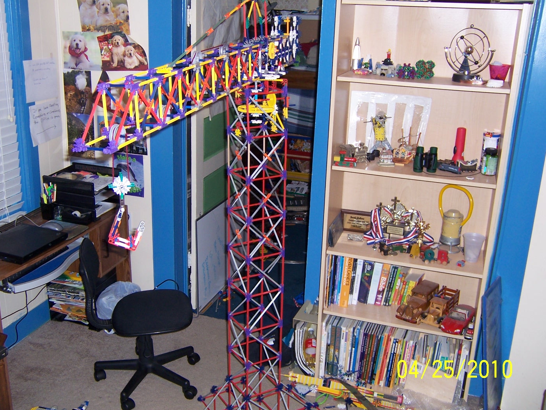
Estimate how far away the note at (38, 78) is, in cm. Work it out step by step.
Edge pixels: (38, 59), (41, 100)
Physical size ≈ 22.1 cm
Size in the image = √((41 - 38)² + (100 - 59)²) = 41 px
Focal length ≈ 580 px
Depth = focal length × physical size / size in the image = 580 × 22.1 / 41 = 312.6 cm
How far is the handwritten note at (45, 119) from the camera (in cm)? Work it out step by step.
Edge pixels: (45, 100), (45, 142)
Physical size ≈ 23.3 cm
Size in the image = 142 - 100 = 42 px
Depth = focal length × physical size / size in the image = 580 × 23.3 / 42 = 321.8 cm
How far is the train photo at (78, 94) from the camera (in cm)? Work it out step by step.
Edge pixels: (77, 70), (79, 113)
Physical size ≈ 24.4 cm
Size in the image = √((79 - 77)² + (113 - 70)²) = 43 px
Depth = focal length × physical size / size in the image = 580 × 24.4 / 43 = 329.1 cm
